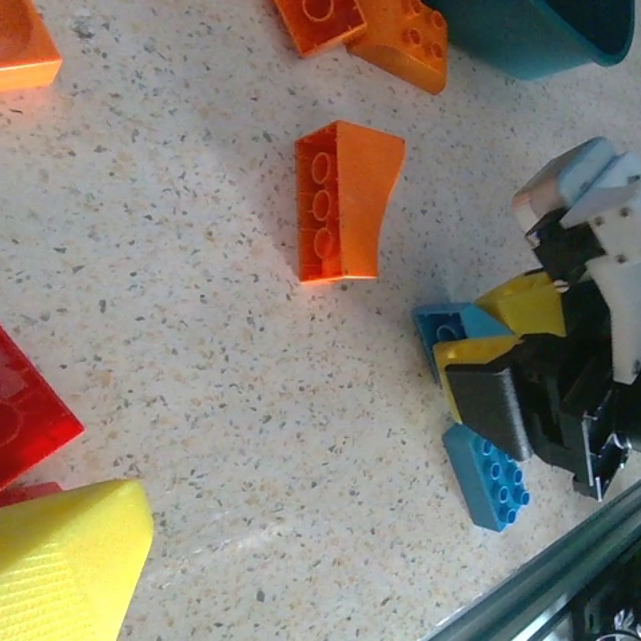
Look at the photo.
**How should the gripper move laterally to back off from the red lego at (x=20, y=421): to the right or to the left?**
right

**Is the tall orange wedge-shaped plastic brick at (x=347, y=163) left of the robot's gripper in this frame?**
yes

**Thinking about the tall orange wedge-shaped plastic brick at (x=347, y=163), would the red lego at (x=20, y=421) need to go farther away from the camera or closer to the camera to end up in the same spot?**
farther

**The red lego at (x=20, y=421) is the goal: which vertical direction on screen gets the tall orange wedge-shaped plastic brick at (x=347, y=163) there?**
down

